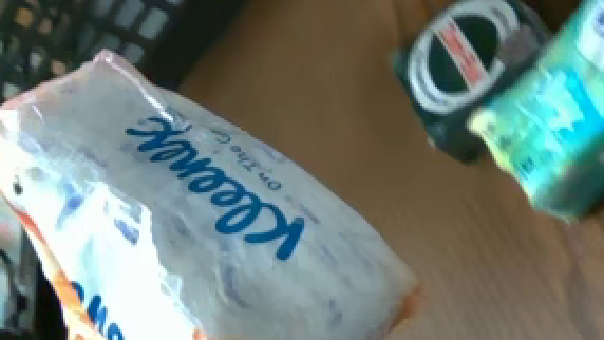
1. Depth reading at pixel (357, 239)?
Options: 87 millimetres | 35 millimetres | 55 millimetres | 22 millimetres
87 millimetres
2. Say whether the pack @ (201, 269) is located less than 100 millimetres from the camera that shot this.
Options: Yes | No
Yes
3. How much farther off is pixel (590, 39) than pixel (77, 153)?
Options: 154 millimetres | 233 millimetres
154 millimetres
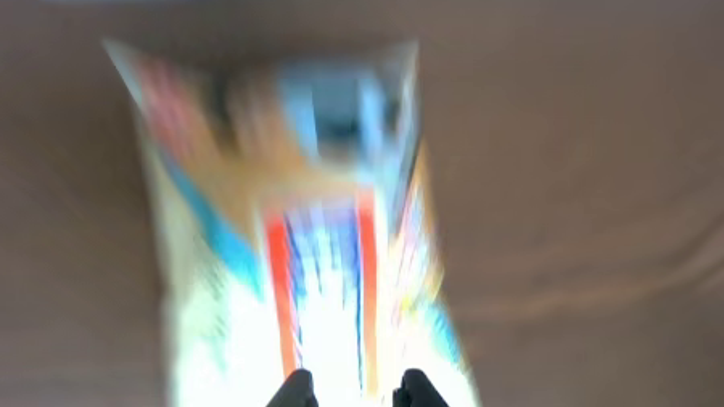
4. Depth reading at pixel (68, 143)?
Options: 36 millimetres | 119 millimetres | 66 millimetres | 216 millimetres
216 millimetres
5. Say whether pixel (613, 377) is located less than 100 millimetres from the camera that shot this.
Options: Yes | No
No
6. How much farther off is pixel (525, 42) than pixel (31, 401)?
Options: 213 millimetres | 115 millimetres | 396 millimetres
115 millimetres
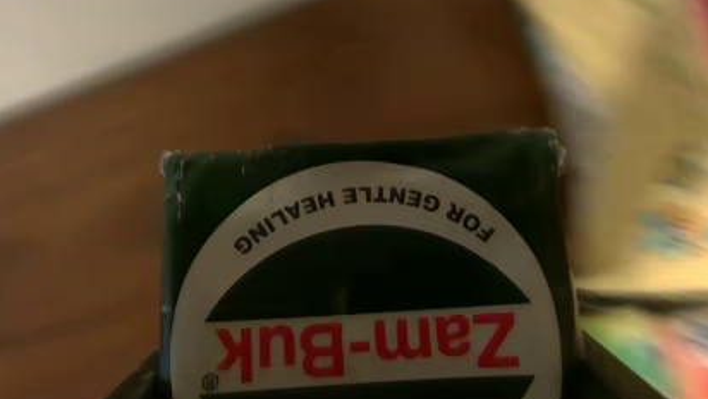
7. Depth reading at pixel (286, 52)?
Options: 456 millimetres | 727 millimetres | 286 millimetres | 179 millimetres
286 millimetres
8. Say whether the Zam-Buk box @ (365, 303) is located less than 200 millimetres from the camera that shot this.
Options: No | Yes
Yes
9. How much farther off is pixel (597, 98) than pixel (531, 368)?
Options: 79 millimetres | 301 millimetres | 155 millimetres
155 millimetres
